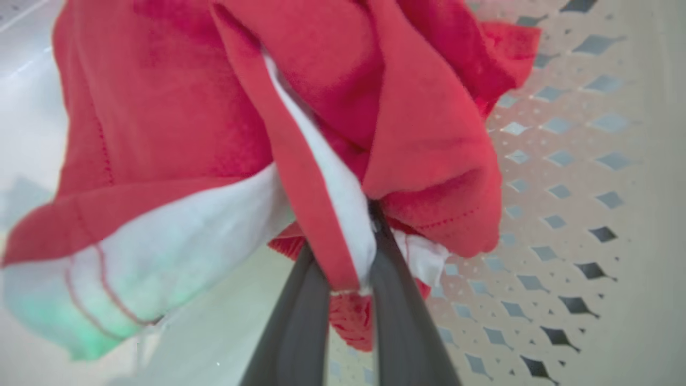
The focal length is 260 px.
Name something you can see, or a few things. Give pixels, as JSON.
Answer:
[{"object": "red clothing", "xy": [214, 106]}]

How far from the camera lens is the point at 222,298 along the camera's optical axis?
15.5 cm

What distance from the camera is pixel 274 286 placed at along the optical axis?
16.3 centimetres

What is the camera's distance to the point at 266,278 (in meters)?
0.161

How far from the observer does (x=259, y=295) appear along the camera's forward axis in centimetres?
16.1

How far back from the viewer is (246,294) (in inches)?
6.26

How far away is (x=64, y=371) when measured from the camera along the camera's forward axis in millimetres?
125

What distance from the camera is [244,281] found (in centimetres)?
15.8

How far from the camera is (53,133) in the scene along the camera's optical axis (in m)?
0.108

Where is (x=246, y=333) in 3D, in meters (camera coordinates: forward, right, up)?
(0.161, -0.061, -0.093)
